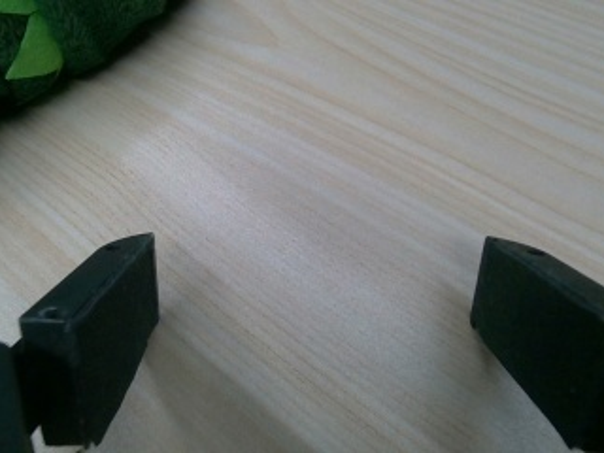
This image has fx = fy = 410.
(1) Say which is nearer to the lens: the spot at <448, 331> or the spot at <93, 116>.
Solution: the spot at <448, 331>
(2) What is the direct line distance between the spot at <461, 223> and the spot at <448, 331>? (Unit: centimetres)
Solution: 3.3 cm
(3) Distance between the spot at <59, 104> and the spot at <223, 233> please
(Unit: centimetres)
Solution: 7.8 cm
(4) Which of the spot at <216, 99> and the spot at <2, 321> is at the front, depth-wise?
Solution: the spot at <2, 321>
